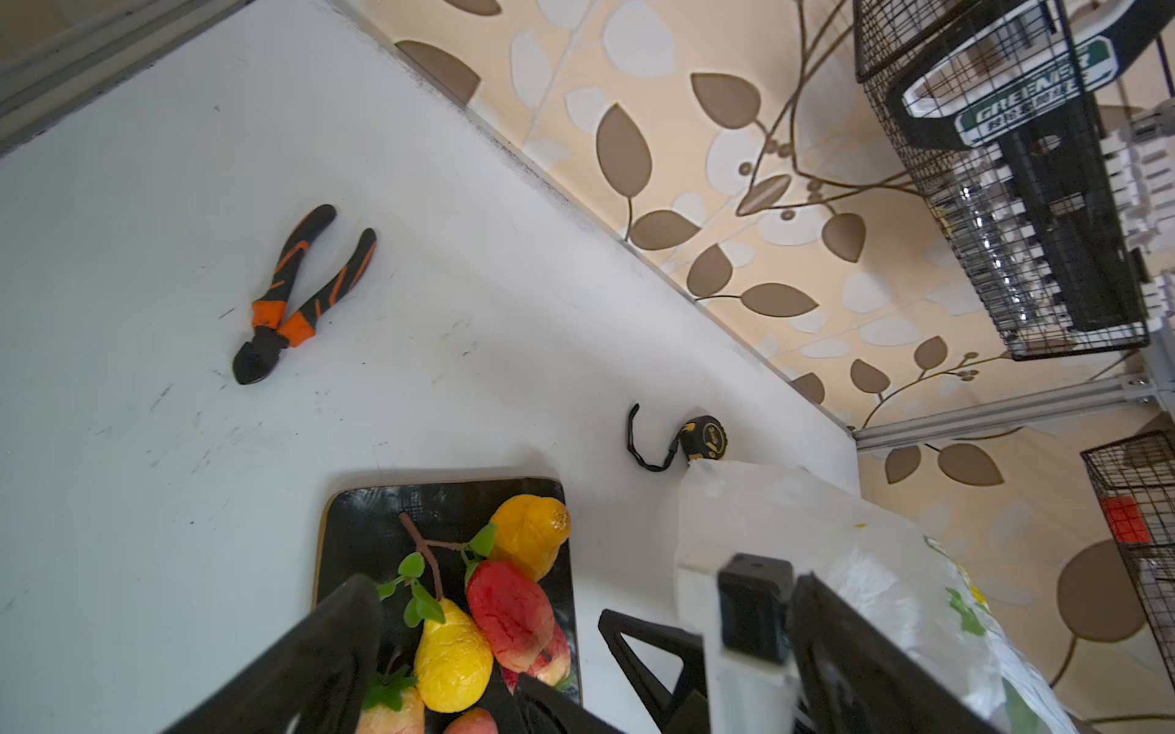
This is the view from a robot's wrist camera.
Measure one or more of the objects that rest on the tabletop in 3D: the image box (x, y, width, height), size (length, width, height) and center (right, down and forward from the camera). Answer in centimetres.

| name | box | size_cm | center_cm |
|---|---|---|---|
| orange and black pliers | [233, 204, 144, 181] | [12.1, 5.3, 2.0] | [-23.1, -3.9, 32.6] |

